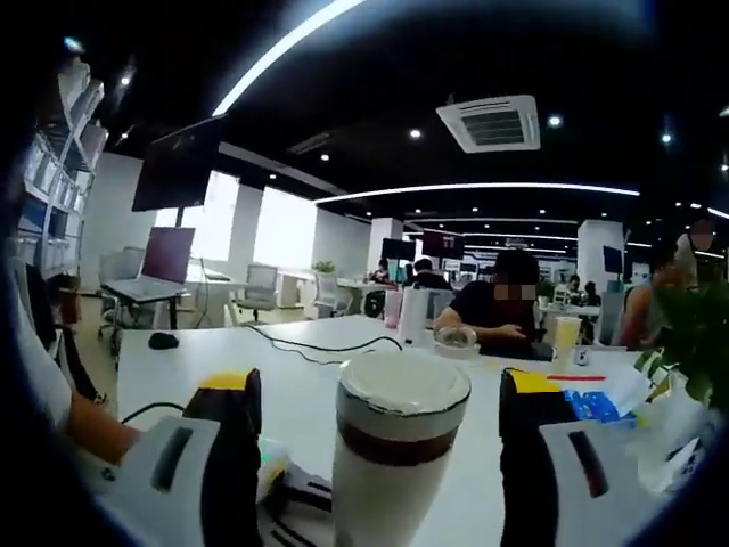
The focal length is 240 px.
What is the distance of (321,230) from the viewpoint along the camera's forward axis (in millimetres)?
6036

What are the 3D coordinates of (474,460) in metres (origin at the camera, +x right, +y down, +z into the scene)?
(0.143, 0.286, 0.245)

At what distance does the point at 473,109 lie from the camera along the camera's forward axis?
179.1 cm

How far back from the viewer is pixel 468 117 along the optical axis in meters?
1.931

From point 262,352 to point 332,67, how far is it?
8.694 ft

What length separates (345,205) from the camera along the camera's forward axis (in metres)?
6.134

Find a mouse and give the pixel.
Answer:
[164, 340]

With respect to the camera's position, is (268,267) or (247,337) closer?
(247,337)

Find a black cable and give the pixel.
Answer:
[321, 347]

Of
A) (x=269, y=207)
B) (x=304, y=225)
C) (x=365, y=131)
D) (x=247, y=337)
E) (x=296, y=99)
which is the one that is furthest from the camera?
(x=304, y=225)

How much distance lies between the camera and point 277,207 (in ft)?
16.895

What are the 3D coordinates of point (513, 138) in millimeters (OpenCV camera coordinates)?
(1477, -1394, 2038)

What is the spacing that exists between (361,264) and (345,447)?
655.0 centimetres

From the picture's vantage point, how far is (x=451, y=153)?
10.941 ft

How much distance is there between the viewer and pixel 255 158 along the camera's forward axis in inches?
151.93

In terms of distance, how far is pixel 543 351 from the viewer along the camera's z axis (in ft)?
2.392

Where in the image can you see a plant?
(689, 331)

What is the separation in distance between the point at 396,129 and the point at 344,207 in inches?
137.20

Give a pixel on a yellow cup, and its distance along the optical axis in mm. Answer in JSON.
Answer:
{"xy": [566, 333], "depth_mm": 520}

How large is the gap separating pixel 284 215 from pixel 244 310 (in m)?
2.921
